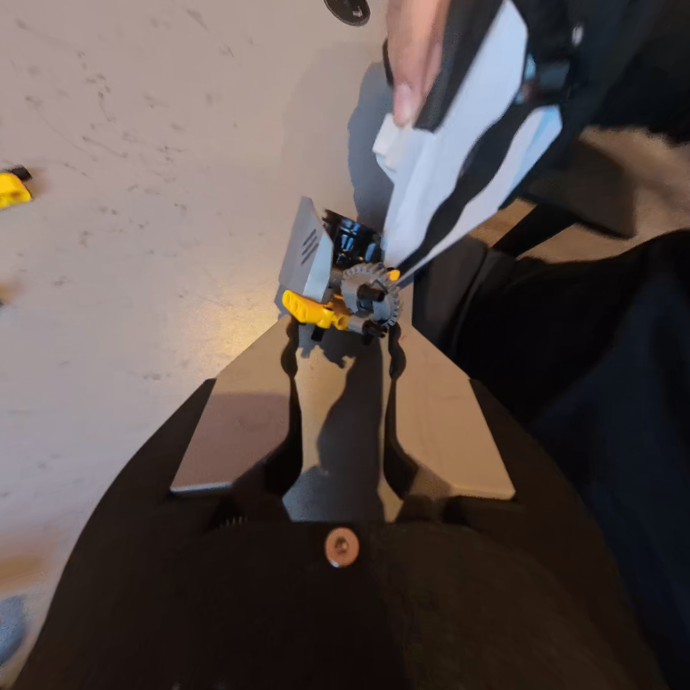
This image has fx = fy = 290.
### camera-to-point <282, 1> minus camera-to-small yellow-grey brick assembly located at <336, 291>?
2.2 inches.

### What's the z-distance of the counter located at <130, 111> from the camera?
5.9 inches.

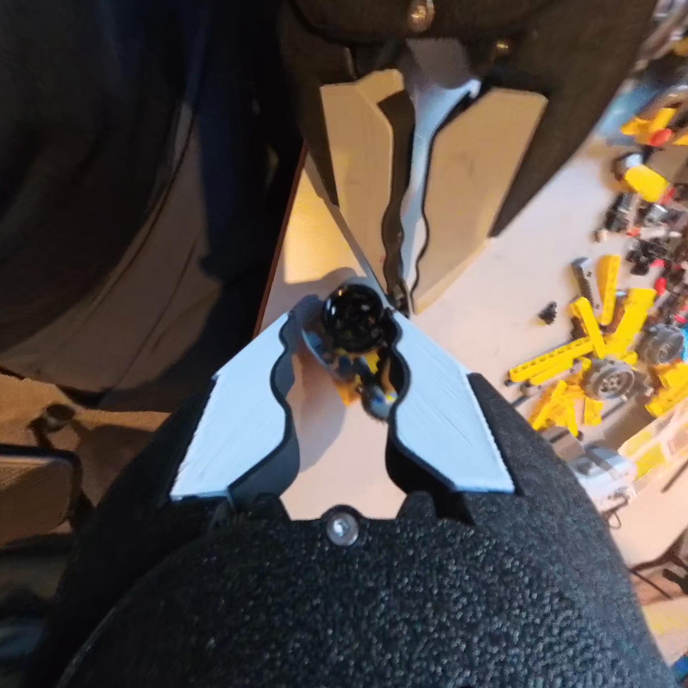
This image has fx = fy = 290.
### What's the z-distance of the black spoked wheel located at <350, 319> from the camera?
5.4 inches.

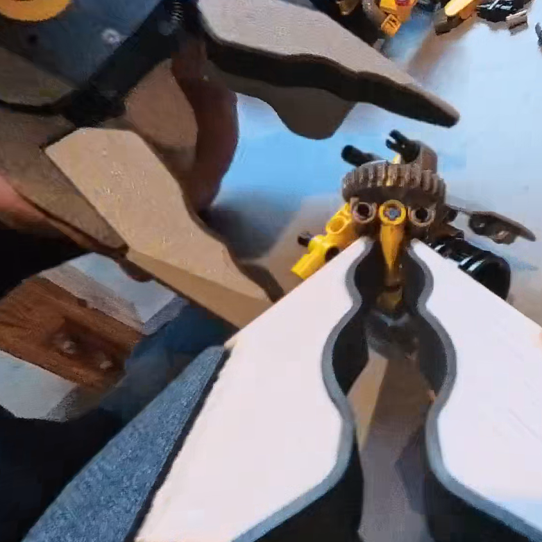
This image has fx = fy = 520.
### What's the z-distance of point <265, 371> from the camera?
3.6 inches.

